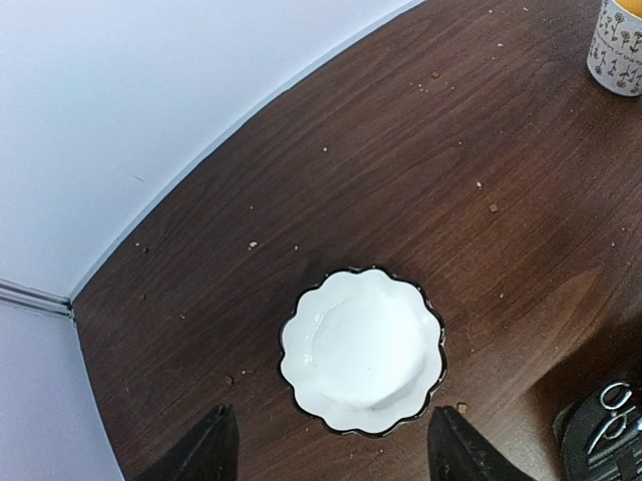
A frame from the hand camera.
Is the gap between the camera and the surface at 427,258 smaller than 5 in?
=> No
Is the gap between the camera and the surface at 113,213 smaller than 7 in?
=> No
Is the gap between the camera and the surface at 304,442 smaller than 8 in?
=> No
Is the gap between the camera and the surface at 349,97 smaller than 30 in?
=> Yes
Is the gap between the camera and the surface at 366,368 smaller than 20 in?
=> Yes
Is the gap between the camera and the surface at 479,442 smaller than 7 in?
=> Yes
